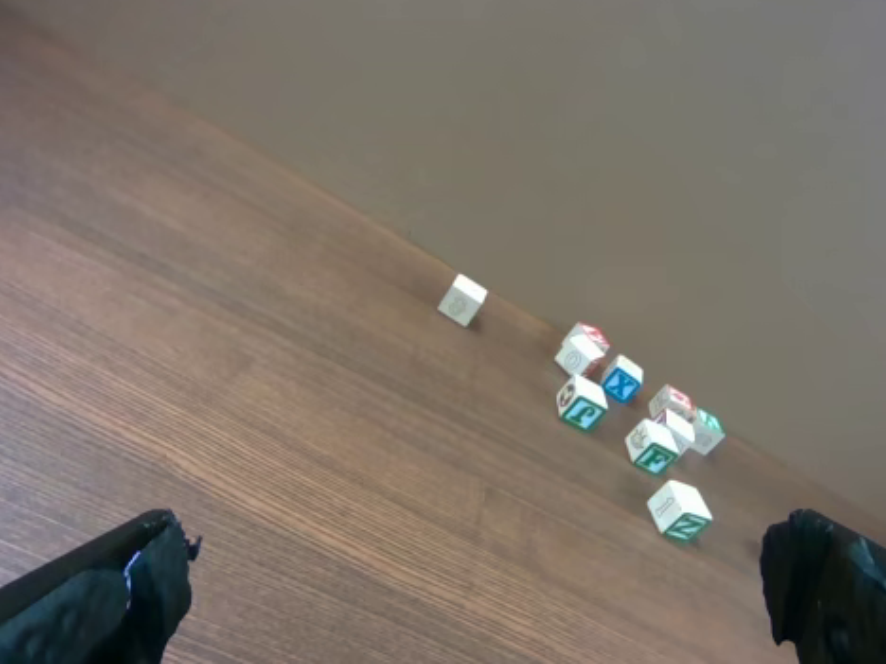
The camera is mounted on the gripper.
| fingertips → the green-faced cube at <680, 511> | 39.7 centimeters |
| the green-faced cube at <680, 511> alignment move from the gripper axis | right: 14.2 centimeters, then down: 25.0 centimeters |
